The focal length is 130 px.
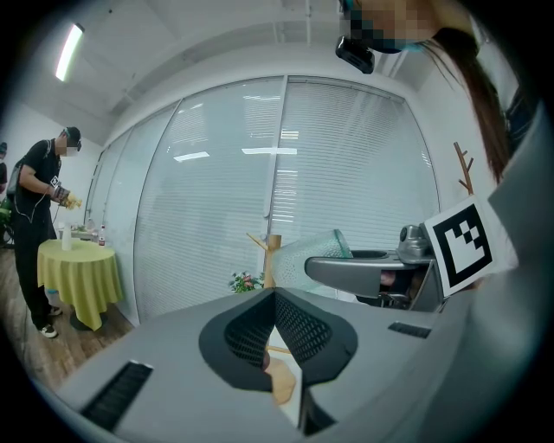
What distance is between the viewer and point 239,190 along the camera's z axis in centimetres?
66.7

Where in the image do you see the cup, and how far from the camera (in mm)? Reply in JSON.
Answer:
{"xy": [311, 253], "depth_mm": 148}

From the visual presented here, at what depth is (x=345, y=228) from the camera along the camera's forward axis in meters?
0.593

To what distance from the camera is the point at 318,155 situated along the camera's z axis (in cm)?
64.9

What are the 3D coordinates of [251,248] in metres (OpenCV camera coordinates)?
(-0.126, 0.135, 0.625)

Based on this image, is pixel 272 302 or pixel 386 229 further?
pixel 386 229

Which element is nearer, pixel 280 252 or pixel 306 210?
pixel 280 252

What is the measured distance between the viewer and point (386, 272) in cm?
8.7

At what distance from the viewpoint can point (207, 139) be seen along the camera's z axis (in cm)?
74.5

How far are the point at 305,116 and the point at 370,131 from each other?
1.403 feet

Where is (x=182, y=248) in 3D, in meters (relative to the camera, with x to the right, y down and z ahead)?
(-0.570, 0.165, 0.675)

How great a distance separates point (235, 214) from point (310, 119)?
733mm

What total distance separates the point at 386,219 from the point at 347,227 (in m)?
0.234

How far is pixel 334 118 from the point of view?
26.24 inches

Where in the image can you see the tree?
[272,253]

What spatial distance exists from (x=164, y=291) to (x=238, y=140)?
1.115 meters

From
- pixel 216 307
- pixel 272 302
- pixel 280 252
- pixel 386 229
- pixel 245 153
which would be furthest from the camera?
pixel 245 153

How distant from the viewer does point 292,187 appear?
64.6 cm

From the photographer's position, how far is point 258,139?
693 millimetres
